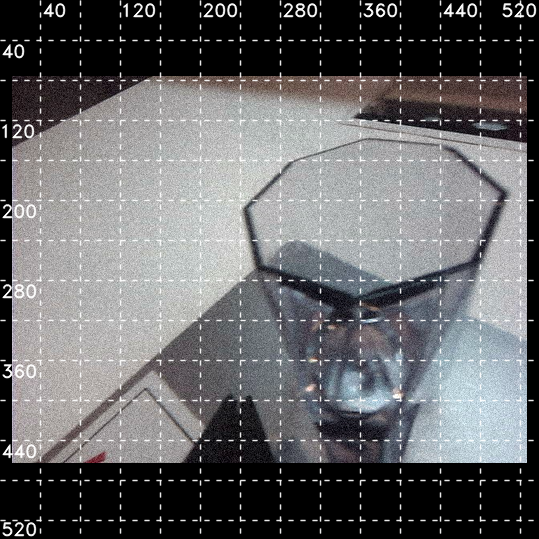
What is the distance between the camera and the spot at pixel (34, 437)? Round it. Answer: Around 23 cm.
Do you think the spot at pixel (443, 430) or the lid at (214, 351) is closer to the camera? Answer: The spot at pixel (443, 430).
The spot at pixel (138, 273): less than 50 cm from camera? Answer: Yes.
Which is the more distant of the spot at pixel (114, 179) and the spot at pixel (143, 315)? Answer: The spot at pixel (114, 179).
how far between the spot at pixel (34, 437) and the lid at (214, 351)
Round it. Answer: Around 13 cm.
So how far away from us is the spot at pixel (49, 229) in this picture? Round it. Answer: Around 41 cm.
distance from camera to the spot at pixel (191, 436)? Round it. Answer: Around 18 cm.
